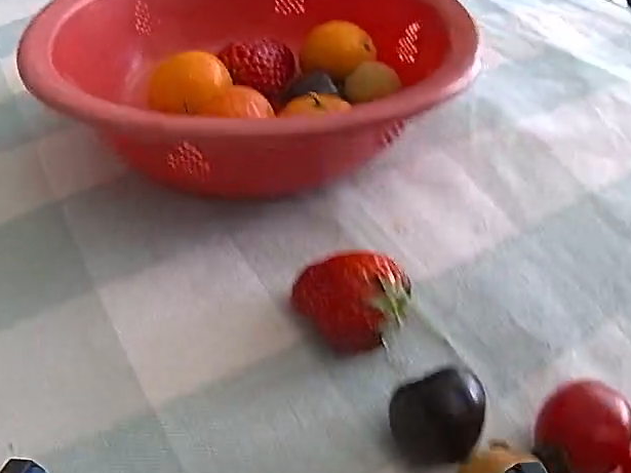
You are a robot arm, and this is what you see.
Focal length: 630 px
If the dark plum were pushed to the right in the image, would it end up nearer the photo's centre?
no

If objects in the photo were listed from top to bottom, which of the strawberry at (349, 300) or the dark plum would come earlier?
the strawberry

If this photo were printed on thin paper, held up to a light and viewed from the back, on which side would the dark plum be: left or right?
left

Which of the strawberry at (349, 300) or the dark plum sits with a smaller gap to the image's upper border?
the strawberry

